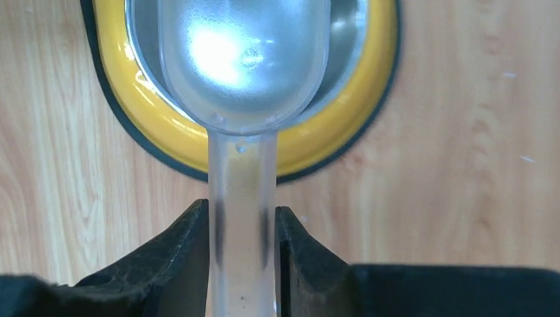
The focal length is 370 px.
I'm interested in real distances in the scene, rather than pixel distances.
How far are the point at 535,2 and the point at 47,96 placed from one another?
0.352 metres

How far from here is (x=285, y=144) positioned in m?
0.243

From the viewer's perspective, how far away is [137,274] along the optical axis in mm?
77

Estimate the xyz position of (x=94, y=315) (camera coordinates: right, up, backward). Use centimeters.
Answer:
(-1.6, -1.4, -3.1)

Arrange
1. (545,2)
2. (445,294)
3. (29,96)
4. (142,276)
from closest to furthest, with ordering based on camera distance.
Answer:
(445,294) < (142,276) < (29,96) < (545,2)

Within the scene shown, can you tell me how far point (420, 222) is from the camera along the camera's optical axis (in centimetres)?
28.3

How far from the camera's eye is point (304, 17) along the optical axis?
117 mm

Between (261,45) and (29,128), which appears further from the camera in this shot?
(29,128)

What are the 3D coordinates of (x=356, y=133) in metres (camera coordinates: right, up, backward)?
(0.054, 0.018, -0.268)

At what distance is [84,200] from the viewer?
0.254m

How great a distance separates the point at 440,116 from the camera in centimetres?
27.7

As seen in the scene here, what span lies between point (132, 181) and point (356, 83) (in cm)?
16.9

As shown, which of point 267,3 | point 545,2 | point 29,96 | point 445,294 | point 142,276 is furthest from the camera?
point 545,2

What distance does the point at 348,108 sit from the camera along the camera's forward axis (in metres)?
0.252

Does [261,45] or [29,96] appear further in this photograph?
[29,96]

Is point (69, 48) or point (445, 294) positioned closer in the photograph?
point (445, 294)

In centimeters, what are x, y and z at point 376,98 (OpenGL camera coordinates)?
(6.8, 4.2, -26.6)

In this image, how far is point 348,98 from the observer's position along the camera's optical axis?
0.249 m

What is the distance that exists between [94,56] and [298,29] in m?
0.185

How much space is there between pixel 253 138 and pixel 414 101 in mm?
188

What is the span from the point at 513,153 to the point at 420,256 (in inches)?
4.08

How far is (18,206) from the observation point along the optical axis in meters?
0.249
